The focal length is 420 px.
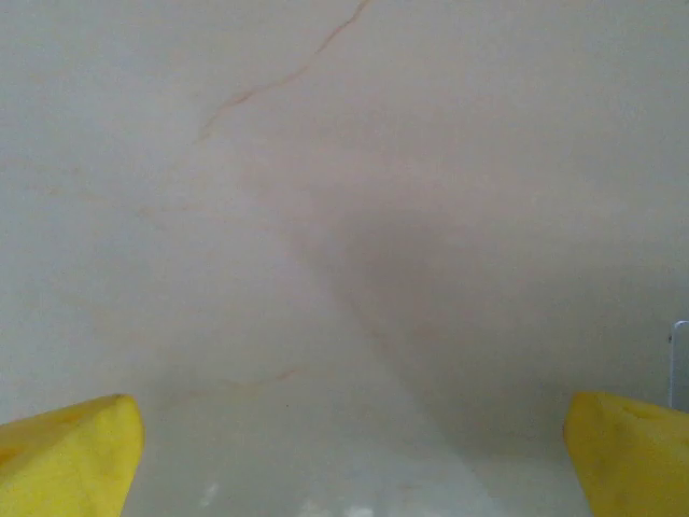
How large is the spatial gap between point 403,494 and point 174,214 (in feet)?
0.31

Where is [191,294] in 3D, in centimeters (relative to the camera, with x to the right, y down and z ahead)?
(-4.0, 1.0, 11.1)

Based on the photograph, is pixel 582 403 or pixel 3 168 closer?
pixel 582 403

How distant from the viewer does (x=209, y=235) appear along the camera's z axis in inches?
4.33

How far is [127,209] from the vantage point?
111mm

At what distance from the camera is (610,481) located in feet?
0.26

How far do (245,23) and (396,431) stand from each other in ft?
0.37

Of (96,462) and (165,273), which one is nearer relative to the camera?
(96,462)

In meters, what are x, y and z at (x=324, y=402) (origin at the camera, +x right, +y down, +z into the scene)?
(-0.005, 0.037, 0.109)

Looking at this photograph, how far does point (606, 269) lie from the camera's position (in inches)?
4.09

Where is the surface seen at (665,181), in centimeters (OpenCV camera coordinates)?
(7.9, -1.9, 10.3)

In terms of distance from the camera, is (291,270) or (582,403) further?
(291,270)

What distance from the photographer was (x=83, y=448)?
0.07 metres

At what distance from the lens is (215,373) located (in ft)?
0.36

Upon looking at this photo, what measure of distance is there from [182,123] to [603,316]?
4.63 inches

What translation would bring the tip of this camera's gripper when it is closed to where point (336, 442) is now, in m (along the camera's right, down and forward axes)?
(-0.004, 0.013, 0.016)

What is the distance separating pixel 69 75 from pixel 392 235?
0.314 ft

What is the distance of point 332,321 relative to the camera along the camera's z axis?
109 mm

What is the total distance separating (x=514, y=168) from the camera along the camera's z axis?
0.344 feet

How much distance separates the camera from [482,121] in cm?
10.5

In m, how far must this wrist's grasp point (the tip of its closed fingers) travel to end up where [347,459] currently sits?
0.02

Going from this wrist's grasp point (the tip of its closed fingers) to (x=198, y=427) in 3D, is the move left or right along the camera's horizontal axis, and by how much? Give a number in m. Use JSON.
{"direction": "left", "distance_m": 0.040}

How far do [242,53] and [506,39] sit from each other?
0.07 m

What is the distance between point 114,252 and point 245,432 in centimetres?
5.9

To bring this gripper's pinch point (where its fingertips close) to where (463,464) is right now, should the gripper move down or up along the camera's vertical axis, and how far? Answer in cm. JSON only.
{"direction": "down", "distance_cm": 1.8}
